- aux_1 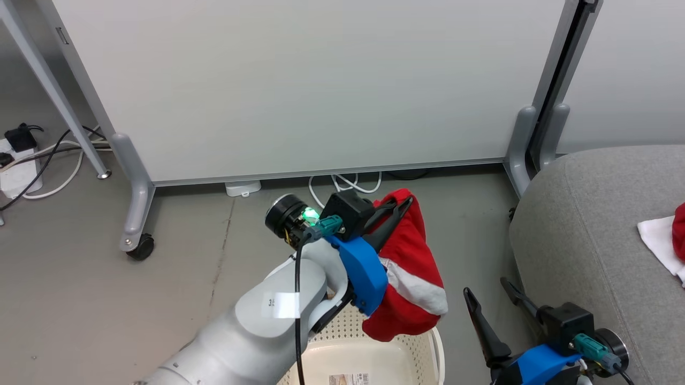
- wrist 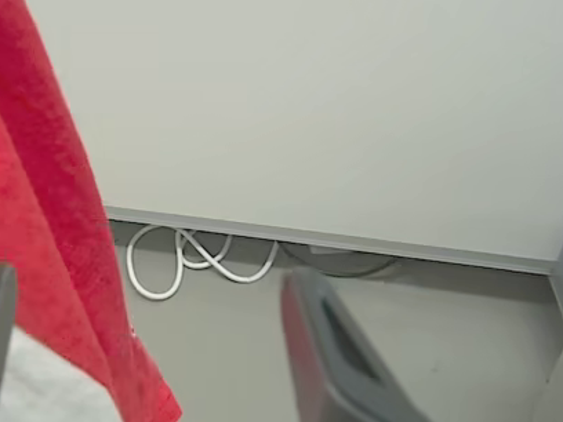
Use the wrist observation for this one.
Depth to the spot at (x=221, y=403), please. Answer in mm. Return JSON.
{"result_mm": 713}

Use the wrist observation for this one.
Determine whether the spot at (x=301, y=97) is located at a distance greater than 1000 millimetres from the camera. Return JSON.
{"result": false}

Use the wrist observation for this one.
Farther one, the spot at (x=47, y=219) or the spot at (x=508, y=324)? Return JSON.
{"result": "spot at (x=508, y=324)"}

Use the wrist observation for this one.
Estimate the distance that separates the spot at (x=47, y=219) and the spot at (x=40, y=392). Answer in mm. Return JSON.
{"result_mm": 41}

